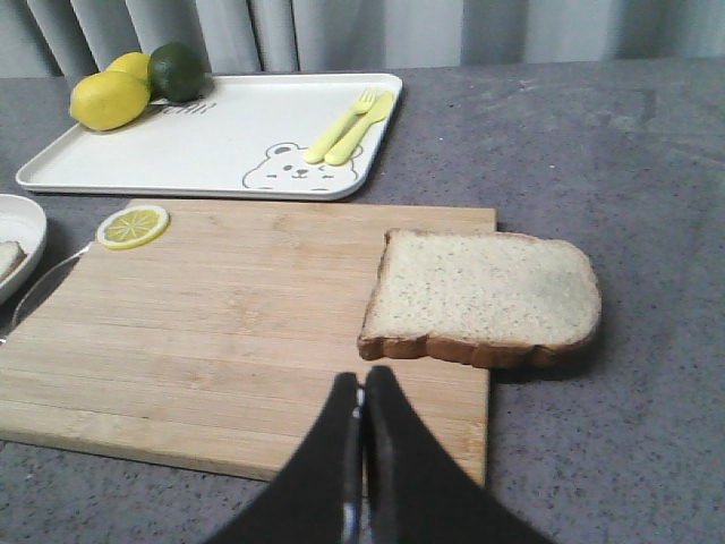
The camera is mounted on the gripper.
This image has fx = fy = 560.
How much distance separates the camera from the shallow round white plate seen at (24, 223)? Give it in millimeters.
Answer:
From the viewpoint of this photo, the shallow round white plate seen at (24, 223) is 503 millimeters away.
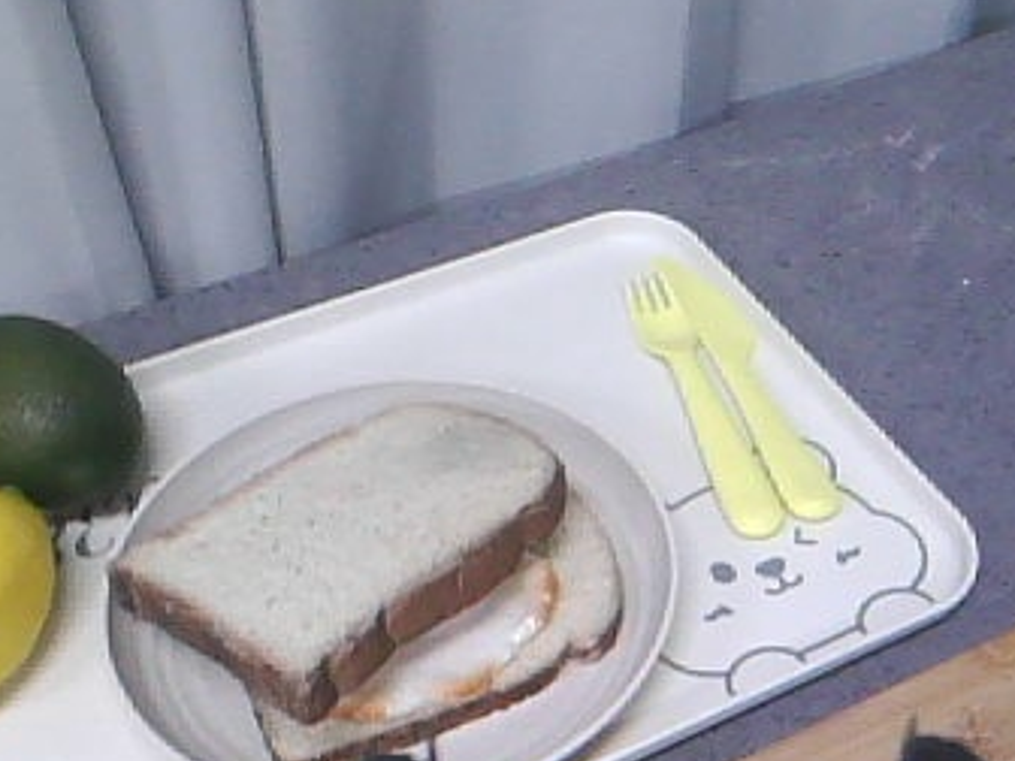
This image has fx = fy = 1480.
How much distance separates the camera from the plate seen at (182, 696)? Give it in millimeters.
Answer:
From the viewpoint of this photo, the plate seen at (182, 696) is 500 millimeters away.
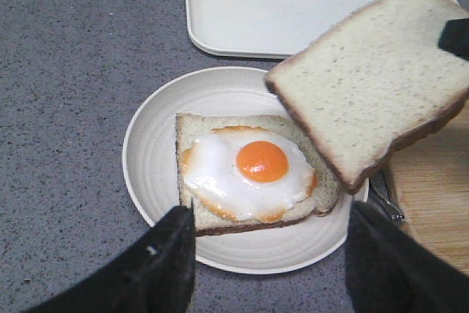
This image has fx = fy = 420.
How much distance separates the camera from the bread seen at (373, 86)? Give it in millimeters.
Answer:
From the viewpoint of this photo, the bread seen at (373, 86) is 274 millimeters away.
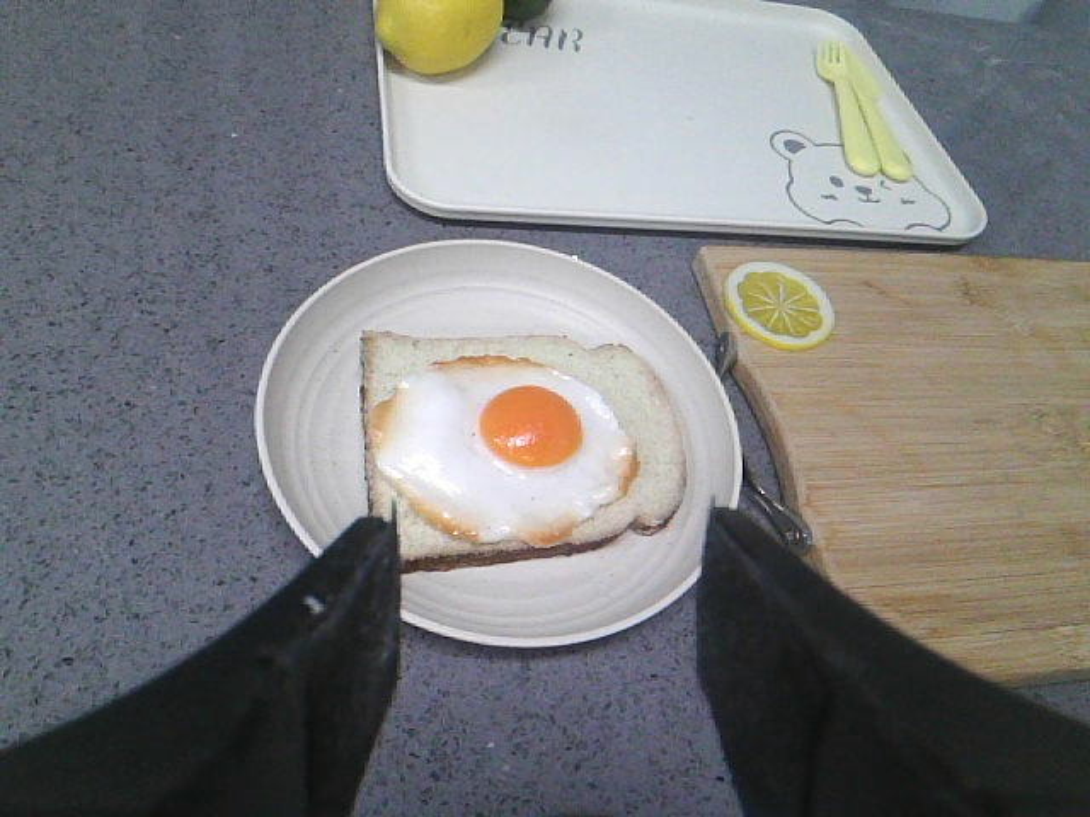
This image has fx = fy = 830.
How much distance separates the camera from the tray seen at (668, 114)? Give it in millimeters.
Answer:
From the viewpoint of this photo, the tray seen at (668, 114) is 551 millimeters away.
